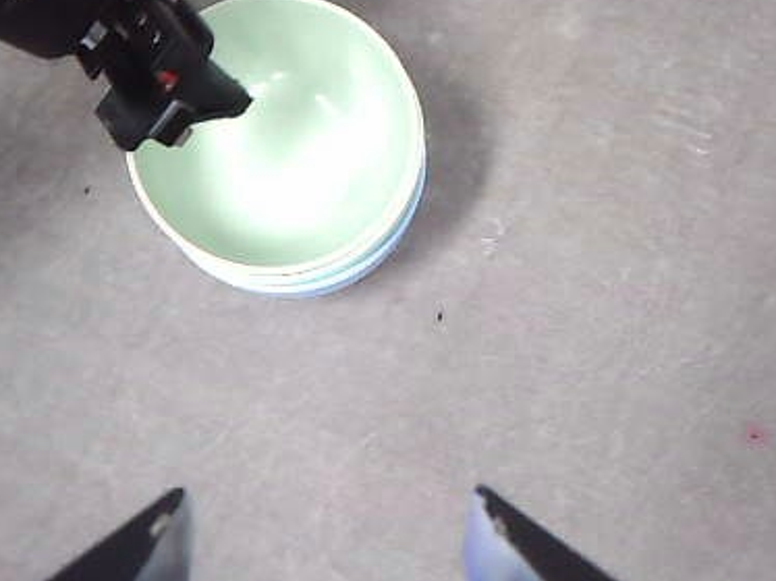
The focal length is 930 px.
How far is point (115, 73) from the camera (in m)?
0.375
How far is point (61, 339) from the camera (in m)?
0.505
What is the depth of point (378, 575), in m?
0.446
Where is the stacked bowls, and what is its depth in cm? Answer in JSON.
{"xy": [283, 148], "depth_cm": 50.3}
